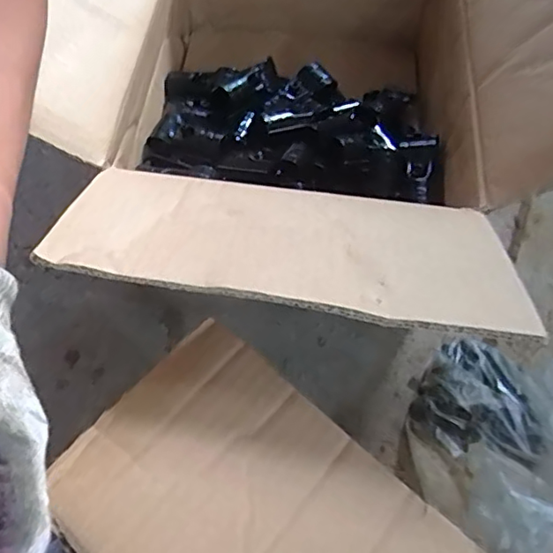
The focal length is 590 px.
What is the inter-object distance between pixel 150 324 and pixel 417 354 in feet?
0.722

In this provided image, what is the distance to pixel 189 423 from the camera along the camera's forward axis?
1.128 feet

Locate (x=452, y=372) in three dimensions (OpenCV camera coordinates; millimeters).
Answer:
(132, 69, 482)

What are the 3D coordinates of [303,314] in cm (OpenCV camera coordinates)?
(2.1, 2.9, 51.3)

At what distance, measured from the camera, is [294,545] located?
1.060 feet

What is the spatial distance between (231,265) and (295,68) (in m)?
0.443

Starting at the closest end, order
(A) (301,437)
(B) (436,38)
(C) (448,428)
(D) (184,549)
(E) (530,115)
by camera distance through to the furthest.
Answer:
(D) (184,549) → (A) (301,437) → (E) (530,115) → (C) (448,428) → (B) (436,38)

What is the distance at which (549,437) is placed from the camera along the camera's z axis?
44.0 cm

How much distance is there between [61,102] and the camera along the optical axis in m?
0.412

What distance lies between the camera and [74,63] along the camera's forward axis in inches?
16.90

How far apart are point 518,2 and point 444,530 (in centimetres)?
38.1

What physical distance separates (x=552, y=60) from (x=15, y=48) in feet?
1.160

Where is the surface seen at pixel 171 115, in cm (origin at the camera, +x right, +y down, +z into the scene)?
(-10.5, -16.1, 56.7)

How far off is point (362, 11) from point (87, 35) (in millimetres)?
310

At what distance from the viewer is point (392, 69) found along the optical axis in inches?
25.37

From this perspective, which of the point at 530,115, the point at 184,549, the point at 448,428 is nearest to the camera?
the point at 184,549

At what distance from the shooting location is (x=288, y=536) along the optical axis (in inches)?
12.78

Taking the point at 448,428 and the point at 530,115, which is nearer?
the point at 530,115

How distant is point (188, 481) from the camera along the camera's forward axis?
1.081 ft

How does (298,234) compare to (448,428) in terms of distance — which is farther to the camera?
(448,428)

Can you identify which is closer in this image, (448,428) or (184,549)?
(184,549)

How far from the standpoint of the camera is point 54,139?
40.4 cm

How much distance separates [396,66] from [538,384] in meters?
0.359
